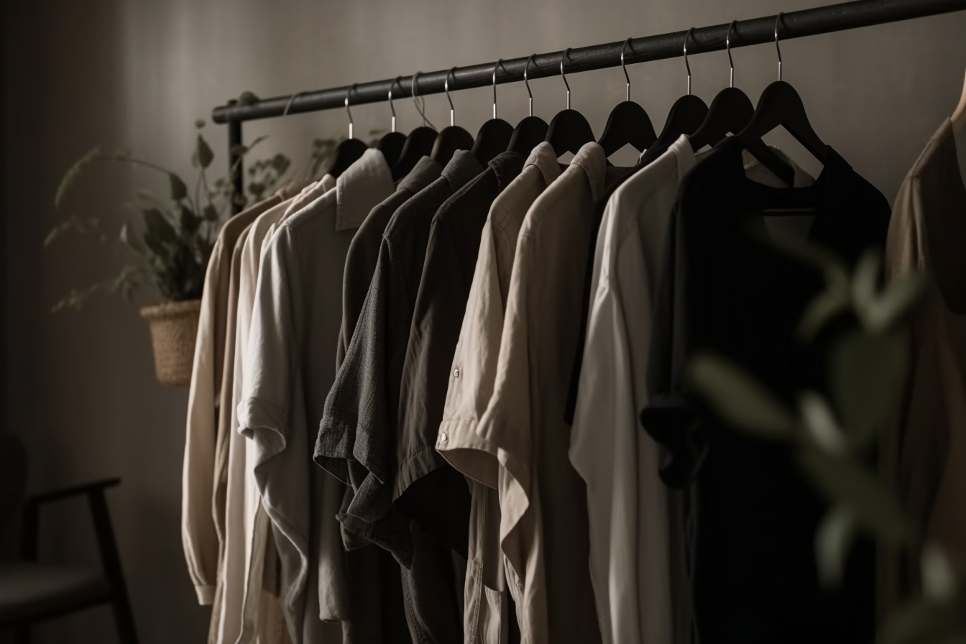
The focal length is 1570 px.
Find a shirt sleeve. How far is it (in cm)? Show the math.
Position in the image: (202, 449)
Opposite edges: (199, 602), (219, 238)
Size in the image = sqrt((219 - 199)^2 + (602 - 238)^2) = 365 px
Actual size: about 60.5 cm
Depth = focal length * actual size / size in the image = 1570 * 60.5 / 365 = 260.2 cm
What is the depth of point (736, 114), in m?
2.22
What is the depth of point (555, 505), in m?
2.10
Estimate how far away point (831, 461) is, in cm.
100.4
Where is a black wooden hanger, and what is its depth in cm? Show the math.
Position in the image: (735, 121)
Opposite edges: (727, 28), (789, 185)
Size in the image = sqrt((789 - 727)^2 + (185 - 28)^2) = 169 px
Actual size: about 23.6 cm
Depth = focal length * actual size / size in the image = 1570 * 23.6 / 169 = 219.2 cm
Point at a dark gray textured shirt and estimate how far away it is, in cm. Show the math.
Position in the image: (384, 365)
Opposite edges: (366, 536), (459, 151)
Size in the image = sqrt((459 - 366)^2 + (536 - 151)^2) = 396 px
Actual size: about 56.0 cm
Depth = focal length * actual size / size in the image = 1570 * 56.0 / 396 = 222.0 cm
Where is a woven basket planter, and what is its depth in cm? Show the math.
Position in the image: (173, 340)
Opposite edges: (173, 302), (174, 387)
Size in the image = sqrt((174 - 173)^2 + (387 - 302)^2) = 85 px
Actual size: about 15.6 cm
Depth = focal length * actual size / size in the image = 1570 * 15.6 / 85 = 288.1 cm
